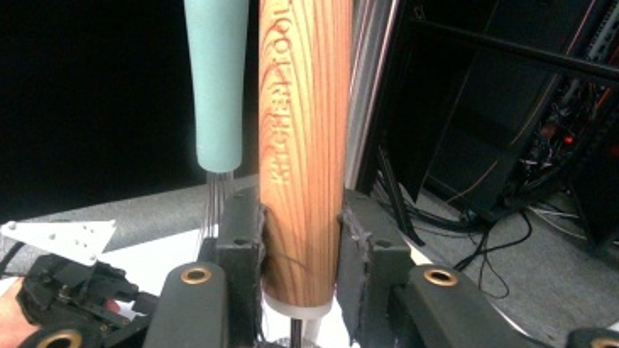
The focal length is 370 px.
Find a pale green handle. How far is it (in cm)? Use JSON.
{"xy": [213, 139], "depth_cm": 15.6}
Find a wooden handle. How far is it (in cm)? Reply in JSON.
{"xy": [306, 44], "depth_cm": 8.4}
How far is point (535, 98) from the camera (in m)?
1.20
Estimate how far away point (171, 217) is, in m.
1.41
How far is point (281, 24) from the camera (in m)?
0.08
